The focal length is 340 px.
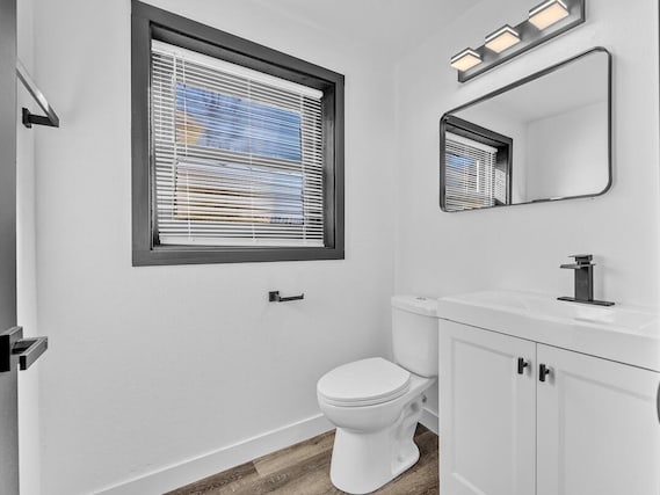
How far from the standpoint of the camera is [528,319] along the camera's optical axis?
1.10m

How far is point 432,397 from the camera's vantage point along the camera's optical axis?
6.57ft

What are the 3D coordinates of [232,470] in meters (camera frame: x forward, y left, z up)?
(1.70, 0.48, -1.11)

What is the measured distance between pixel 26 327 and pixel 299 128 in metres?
1.55

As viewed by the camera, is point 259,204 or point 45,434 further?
point 259,204

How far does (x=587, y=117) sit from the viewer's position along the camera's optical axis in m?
1.31

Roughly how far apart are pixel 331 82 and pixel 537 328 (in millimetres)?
1718

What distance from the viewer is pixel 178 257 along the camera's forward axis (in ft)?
5.22

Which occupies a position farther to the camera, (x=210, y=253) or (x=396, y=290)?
(x=396, y=290)

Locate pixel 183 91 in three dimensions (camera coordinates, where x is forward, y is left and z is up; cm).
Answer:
(168, 71, 77)

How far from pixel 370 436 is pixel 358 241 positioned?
1088mm

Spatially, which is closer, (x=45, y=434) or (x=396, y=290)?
(x=45, y=434)

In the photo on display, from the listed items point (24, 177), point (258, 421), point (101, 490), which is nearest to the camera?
point (24, 177)

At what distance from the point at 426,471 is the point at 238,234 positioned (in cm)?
154

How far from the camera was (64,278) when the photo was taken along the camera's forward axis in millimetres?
1382

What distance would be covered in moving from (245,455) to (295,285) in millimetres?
899

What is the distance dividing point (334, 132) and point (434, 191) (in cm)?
70

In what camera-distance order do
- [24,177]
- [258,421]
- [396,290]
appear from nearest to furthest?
[24,177]
[258,421]
[396,290]

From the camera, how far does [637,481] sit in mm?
872

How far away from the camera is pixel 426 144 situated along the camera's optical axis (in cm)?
204

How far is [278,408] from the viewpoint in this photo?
1870 millimetres

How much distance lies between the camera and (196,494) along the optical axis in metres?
1.55

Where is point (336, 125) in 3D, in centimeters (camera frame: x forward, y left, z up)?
(204, -5, 74)
